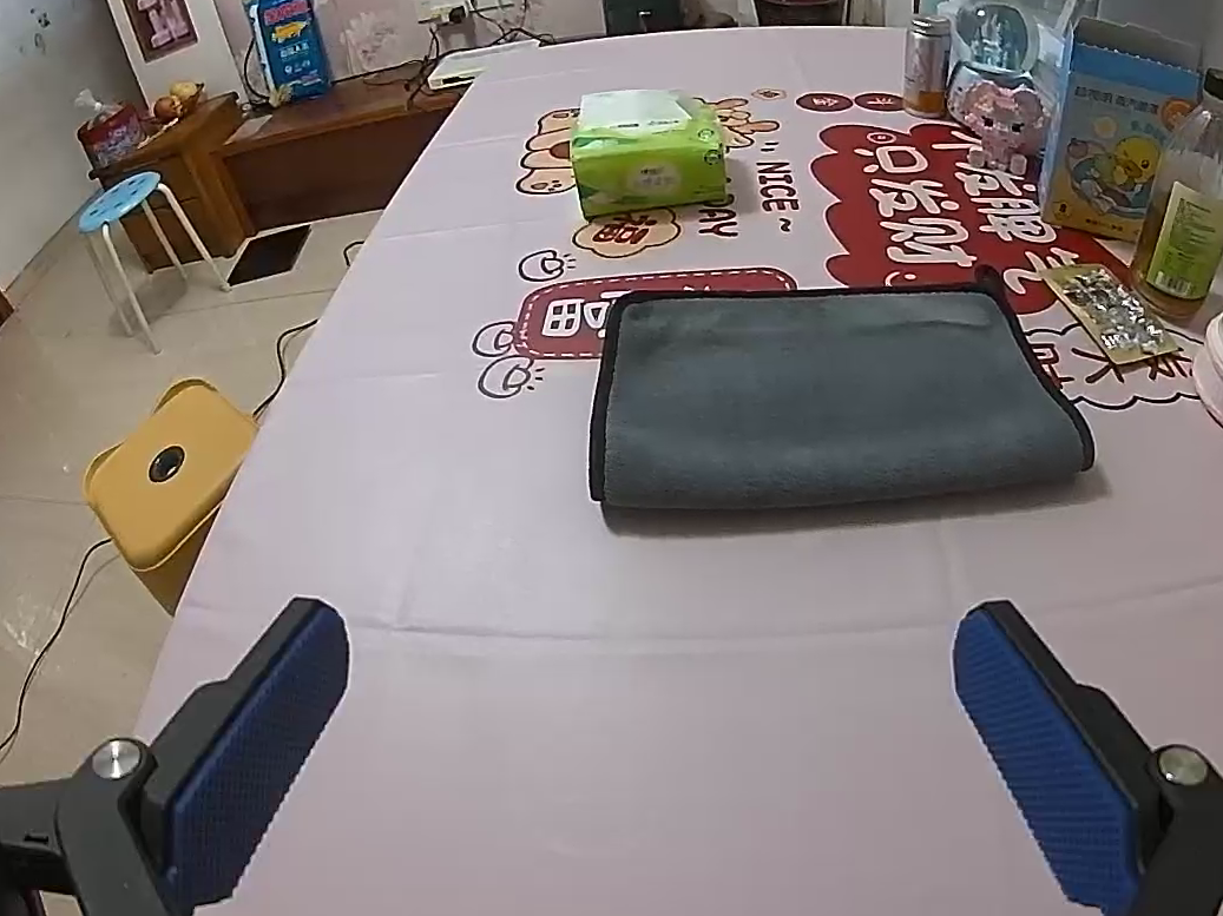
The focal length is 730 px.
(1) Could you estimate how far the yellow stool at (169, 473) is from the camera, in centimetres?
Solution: 91.1 centimetres, roughly.
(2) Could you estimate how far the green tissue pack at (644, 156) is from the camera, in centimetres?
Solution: 60.5 centimetres, roughly.
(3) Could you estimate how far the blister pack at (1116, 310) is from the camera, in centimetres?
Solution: 48.0 centimetres, roughly.
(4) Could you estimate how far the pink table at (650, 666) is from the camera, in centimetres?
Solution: 34.9 centimetres, roughly.
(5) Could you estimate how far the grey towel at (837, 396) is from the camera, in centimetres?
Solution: 44.3 centimetres, roughly.
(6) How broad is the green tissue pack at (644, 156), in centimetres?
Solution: It's about 13.6 centimetres across.
